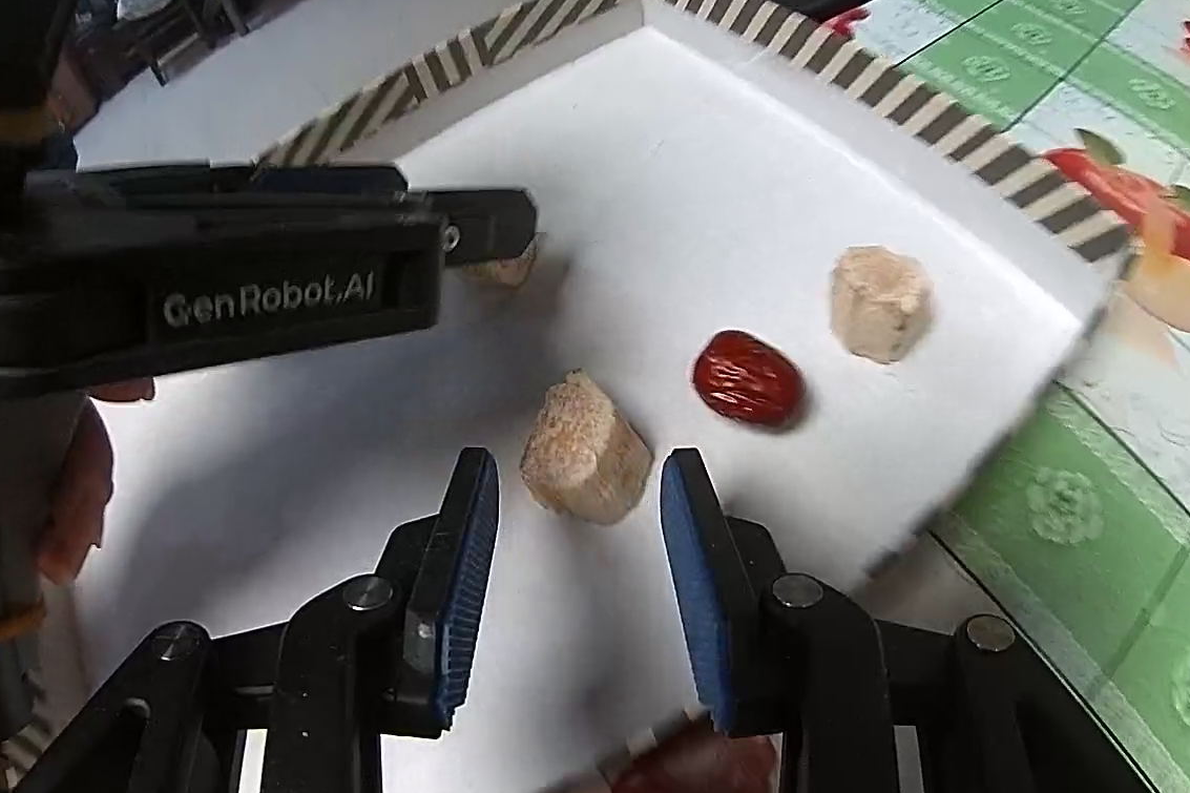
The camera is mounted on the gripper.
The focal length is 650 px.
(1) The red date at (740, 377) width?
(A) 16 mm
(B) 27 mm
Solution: B
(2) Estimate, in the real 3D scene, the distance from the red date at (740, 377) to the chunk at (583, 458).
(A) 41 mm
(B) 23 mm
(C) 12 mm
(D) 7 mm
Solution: A
